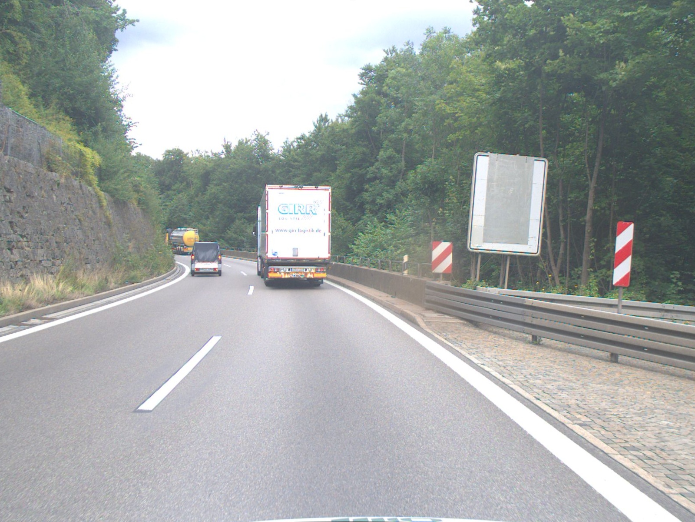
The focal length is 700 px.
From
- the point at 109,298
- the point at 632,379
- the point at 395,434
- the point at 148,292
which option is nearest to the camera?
the point at 395,434

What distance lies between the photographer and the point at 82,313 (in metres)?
17.3

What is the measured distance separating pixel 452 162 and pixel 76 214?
2124 centimetres

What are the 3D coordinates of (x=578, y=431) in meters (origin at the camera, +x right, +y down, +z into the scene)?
(2.04, 1.44, 6.20)

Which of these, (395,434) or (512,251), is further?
(512,251)

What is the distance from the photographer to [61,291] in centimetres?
1970

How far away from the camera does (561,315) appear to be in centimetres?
1246

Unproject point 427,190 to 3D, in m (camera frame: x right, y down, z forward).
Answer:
(3.96, -3.32, 34.78)

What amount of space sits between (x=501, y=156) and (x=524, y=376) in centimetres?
1918

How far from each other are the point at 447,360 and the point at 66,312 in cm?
1142

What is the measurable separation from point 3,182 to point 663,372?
16206mm

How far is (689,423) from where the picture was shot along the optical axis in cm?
692

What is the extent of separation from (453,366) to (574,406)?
2491mm

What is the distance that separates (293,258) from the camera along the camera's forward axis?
26788 mm

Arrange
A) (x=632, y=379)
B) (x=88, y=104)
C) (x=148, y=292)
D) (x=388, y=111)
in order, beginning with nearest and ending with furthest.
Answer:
(x=632, y=379) → (x=148, y=292) → (x=88, y=104) → (x=388, y=111)

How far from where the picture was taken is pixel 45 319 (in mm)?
15990

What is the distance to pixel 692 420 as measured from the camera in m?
7.04

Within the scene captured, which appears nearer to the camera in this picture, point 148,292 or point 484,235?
point 484,235

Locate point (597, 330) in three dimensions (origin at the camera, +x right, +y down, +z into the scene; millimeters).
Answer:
(4162, 1100, 11678)

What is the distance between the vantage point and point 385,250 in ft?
144

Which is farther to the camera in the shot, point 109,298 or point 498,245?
point 109,298

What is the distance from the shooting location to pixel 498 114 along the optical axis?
25.4 m

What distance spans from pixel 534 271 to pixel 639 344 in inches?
683
